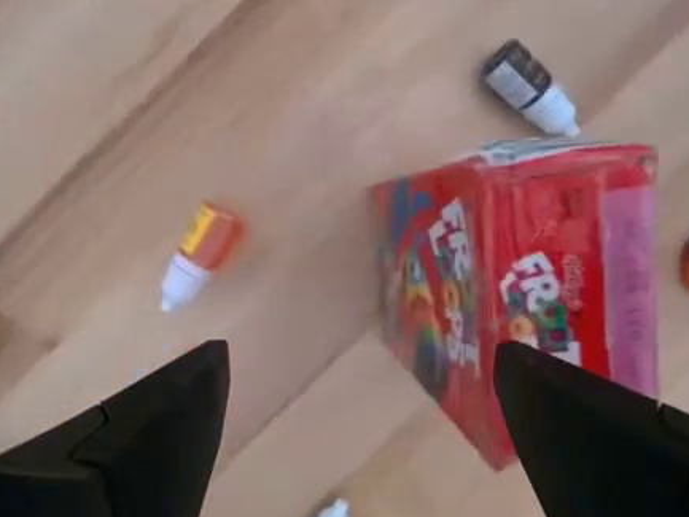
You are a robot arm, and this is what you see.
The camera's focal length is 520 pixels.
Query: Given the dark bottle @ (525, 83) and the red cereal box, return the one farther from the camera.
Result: The dark bottle.
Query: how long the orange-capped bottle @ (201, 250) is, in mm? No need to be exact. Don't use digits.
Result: Forty-nine millimetres.
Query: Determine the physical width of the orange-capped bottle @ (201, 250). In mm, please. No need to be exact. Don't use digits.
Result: Seventeen millimetres.
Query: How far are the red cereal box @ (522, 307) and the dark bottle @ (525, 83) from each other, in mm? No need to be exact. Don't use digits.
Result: One hundred thirty-three millimetres.
